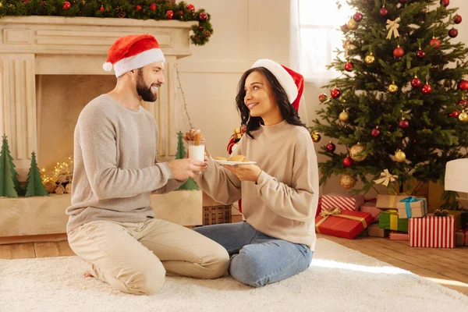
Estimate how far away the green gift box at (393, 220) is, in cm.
381.1
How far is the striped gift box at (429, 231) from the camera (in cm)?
355.5
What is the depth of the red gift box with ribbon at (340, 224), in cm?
391.6
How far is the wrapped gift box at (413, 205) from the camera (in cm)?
370.7
